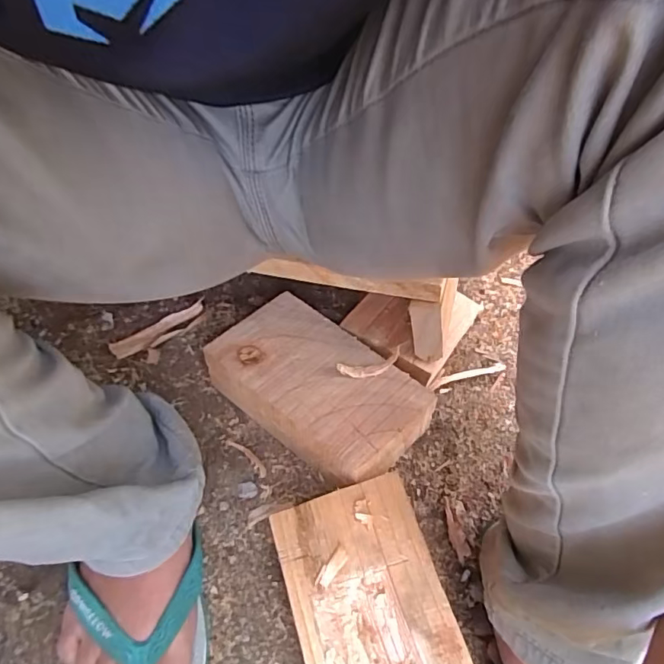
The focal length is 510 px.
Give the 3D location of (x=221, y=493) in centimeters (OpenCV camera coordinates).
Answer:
(-10.5, 15.8, 48.0)

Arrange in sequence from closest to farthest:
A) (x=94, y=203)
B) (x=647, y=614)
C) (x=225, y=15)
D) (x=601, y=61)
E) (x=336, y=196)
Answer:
(x=601, y=61) → (x=225, y=15) → (x=647, y=614) → (x=94, y=203) → (x=336, y=196)

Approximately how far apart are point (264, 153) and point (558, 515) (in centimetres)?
28.8

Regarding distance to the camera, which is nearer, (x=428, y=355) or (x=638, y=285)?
(x=638, y=285)

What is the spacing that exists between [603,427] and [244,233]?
28.9 cm

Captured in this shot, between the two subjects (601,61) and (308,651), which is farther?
(308,651)

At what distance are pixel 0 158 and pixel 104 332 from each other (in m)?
0.387

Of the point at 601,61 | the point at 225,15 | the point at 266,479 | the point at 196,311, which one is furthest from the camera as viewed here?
the point at 196,311

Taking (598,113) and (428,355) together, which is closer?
(598,113)

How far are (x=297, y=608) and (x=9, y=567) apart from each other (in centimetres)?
26.1

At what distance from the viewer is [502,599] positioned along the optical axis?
0.997 feet

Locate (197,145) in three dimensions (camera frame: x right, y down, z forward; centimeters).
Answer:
(-7.9, -10.9, 33.9)

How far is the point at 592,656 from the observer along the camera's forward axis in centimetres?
25.8

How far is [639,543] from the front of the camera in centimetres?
22.1

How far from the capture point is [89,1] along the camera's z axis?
0.513 feet

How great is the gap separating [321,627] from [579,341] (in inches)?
12.46

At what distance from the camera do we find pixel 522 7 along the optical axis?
0.142 meters

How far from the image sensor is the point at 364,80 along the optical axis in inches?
9.65

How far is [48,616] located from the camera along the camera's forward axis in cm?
41.0

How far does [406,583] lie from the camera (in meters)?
0.373

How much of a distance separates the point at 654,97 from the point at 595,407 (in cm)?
9.4

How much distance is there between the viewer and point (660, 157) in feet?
0.380

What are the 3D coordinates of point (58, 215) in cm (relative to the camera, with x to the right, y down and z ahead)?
(-12.4, -5.0, 25.6)
